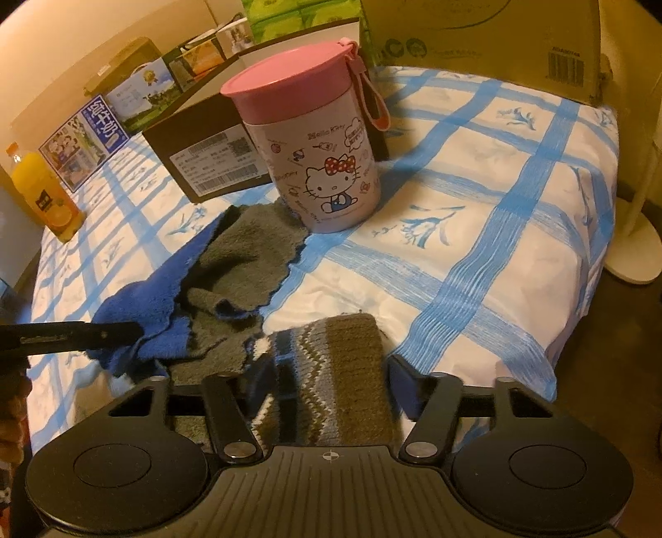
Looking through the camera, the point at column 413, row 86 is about 384 mm away.
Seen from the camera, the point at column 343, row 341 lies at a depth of 148 mm.
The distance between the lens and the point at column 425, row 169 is 264 mm.
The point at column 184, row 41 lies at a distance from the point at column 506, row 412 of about 2087 mm.
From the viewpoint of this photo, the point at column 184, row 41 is 1238 mm away.
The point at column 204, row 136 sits 272 mm from the camera.
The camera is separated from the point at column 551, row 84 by 284 mm.
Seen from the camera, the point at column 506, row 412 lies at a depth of 65 mm.
